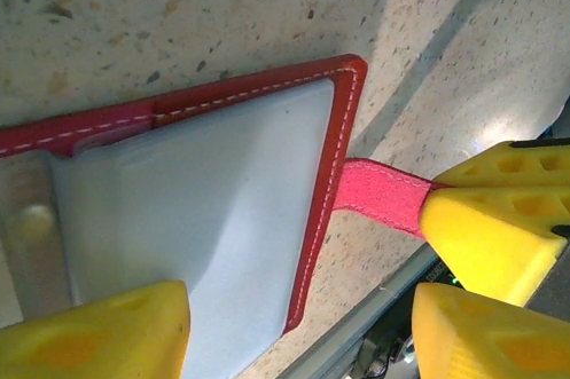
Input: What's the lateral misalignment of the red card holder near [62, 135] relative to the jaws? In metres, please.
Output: Left: 0.035m.
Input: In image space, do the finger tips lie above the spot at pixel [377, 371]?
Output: Yes.
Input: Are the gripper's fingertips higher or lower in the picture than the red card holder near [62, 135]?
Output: Lower.
